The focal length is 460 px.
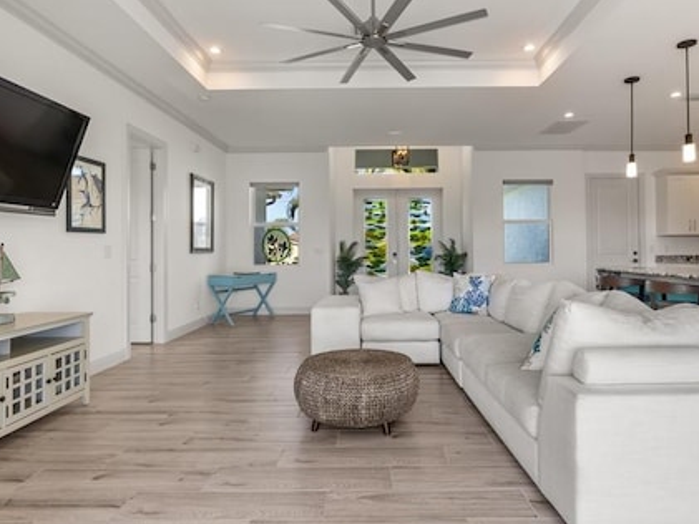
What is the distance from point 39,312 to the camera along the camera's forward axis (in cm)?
329

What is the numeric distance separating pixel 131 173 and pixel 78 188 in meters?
1.56

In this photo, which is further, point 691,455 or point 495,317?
point 495,317

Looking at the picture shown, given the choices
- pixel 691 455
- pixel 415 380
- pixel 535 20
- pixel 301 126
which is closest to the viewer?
pixel 691 455

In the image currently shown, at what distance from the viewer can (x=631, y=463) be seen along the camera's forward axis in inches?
62.0

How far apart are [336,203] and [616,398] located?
6785mm

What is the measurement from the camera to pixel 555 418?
5.68 ft

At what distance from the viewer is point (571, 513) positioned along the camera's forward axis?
64.3 inches

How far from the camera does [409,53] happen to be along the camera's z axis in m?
4.17

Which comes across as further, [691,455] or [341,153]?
[341,153]

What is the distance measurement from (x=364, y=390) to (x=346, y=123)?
158 inches

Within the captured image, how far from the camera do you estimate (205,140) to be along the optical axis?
6505mm

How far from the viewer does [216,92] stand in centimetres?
459

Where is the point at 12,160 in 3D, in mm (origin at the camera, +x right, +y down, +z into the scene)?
(-2013, -621, 2861)

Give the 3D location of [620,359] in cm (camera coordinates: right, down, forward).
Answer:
(99, 35, 167)

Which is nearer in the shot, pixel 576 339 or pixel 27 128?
pixel 576 339

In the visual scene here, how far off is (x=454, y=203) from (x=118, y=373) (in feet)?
19.5

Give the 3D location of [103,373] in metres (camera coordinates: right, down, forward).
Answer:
(-2.07, 0.94, 4.09)

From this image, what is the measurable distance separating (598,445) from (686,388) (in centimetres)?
39

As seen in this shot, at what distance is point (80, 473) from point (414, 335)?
2531 millimetres

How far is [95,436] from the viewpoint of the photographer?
2.76 m

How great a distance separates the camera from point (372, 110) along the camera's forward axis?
16.9ft

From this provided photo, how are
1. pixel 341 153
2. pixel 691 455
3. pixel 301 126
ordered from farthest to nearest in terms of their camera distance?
pixel 341 153 → pixel 301 126 → pixel 691 455
